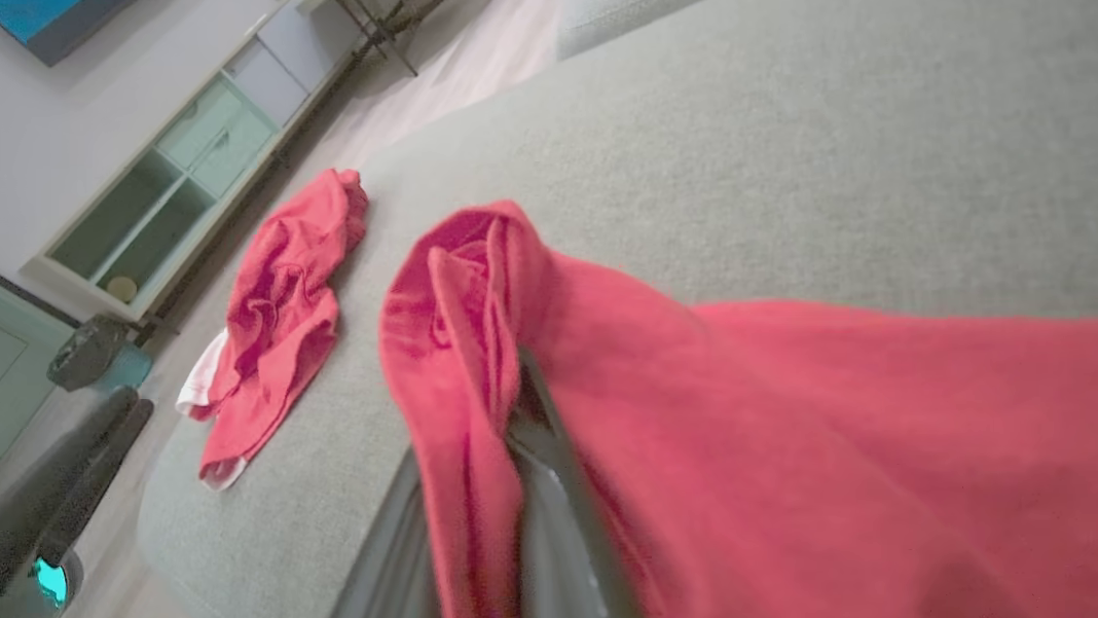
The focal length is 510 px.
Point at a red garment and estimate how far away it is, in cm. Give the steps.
Location: (284, 302)
Edge pixels: (226, 486), (332, 170)
Size in the image = sqrt((332 - 226)^2 + (486 - 170)^2) = 333 px
Real size: about 26.6 cm
Depth = focal length * real size / size in the image = 510 * 26.6 / 333 = 40.7 cm
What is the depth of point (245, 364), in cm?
38.8
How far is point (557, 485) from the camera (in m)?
0.070
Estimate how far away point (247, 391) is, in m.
0.382
